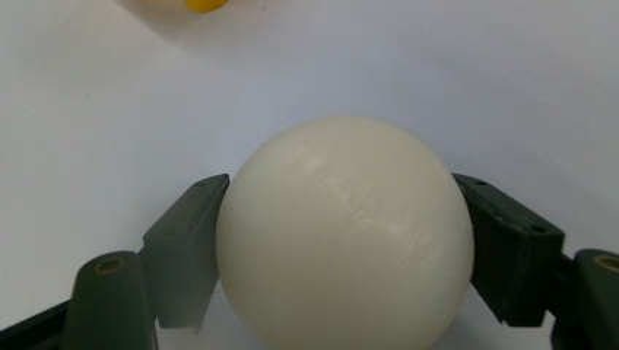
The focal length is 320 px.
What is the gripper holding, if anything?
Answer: It has a smooth, rounded, off-white object between its two fingers.
Tell me which of the ball at 343,236 and the spot at pixel 470,82 is more distant from the lens. Answer in a sentence.
Answer: The more distant is the spot at pixel 470,82.
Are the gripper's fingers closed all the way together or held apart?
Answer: Held apart
How far are the spot at pixel 483,37 and the spot at pixel 425,175 from each other, in centimetres? A rough figure will do. Answer in a sentence.
Answer: I get 11 centimetres.
In three-dimensional space, how far apart are the spot at pixel 190,69 and the ball at 343,236, in centimetres? A rough figure will do. Tell me briefly.
Answer: roughly 14 centimetres
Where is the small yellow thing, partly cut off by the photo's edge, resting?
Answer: On the white surface
